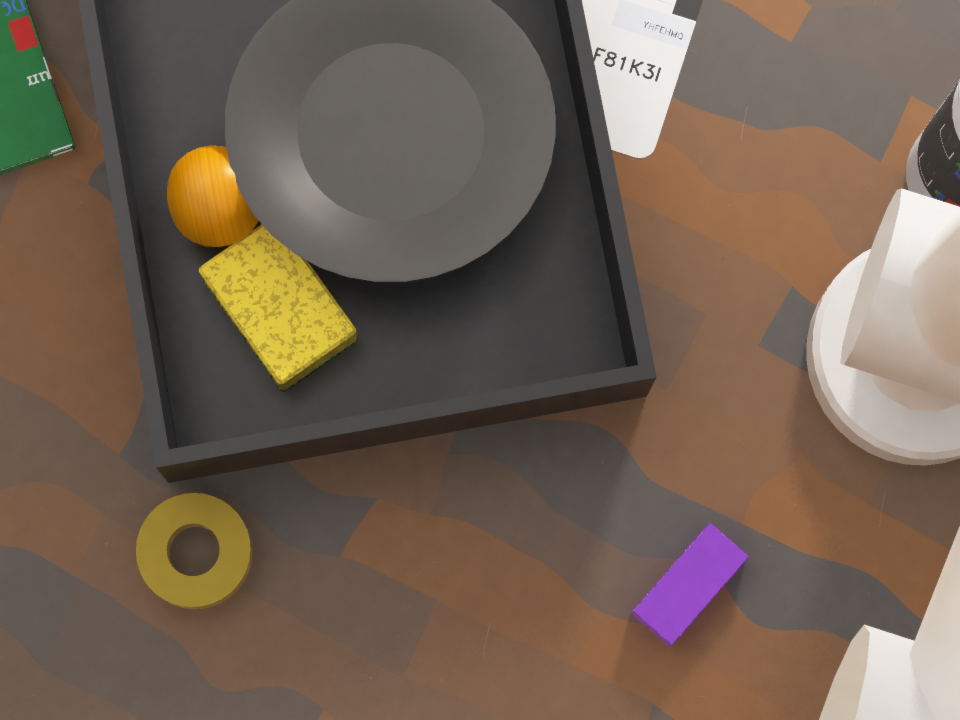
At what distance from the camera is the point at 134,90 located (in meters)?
1.64

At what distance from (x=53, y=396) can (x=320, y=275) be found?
0.18 metres

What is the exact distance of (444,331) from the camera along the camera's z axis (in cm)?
162.0

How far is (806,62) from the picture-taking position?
5.434 ft

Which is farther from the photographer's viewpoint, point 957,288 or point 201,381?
point 201,381

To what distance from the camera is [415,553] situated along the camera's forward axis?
62.98 inches

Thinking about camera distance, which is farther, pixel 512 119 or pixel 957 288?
pixel 512 119

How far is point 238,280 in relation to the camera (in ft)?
5.21

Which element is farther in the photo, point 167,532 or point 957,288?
point 167,532

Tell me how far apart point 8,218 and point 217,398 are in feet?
0.57

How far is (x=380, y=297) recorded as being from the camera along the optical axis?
5.324ft

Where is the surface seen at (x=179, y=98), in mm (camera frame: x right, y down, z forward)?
(-189, -165, 1642)

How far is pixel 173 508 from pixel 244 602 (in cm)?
7.2

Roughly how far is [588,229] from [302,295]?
186 mm

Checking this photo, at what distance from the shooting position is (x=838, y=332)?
1592 millimetres

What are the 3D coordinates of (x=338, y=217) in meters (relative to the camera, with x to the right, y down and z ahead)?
(-0.086, -0.086, 1.580)

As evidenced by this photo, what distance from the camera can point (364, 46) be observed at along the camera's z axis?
1.61m

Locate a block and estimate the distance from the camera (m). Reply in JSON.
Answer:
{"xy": [689, 585], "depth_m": 1.578}
